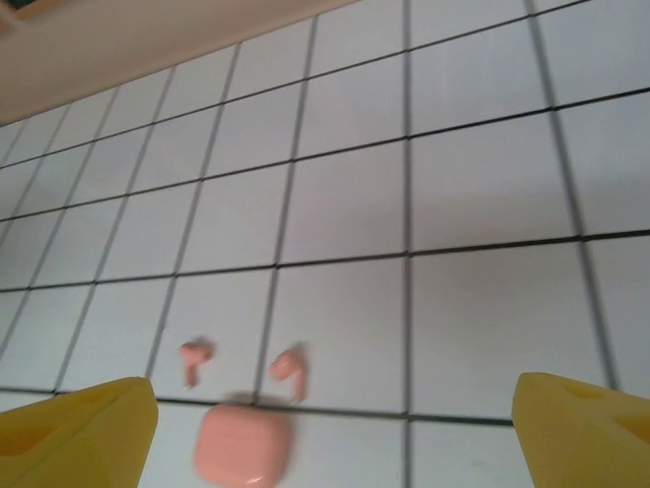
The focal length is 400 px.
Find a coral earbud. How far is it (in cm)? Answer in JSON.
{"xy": [289, 365], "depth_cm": 25.0}
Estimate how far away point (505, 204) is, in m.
0.255
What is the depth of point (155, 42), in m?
0.524
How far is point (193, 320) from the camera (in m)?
0.313
